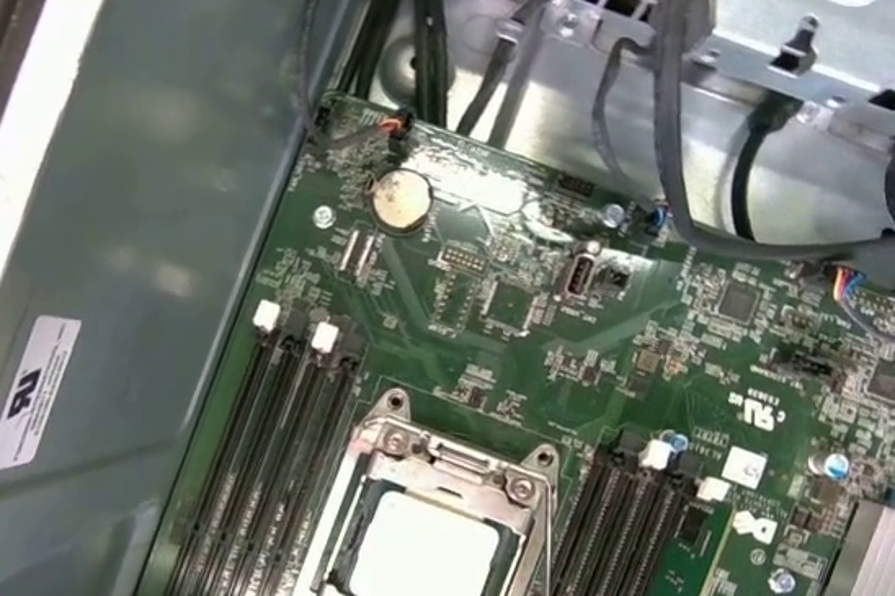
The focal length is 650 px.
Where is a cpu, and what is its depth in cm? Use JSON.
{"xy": [425, 559], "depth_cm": 22.0}
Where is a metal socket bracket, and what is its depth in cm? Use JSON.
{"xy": [458, 461], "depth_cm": 22.2}
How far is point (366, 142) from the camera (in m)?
0.228
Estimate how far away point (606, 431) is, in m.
0.226
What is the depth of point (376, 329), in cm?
22.8
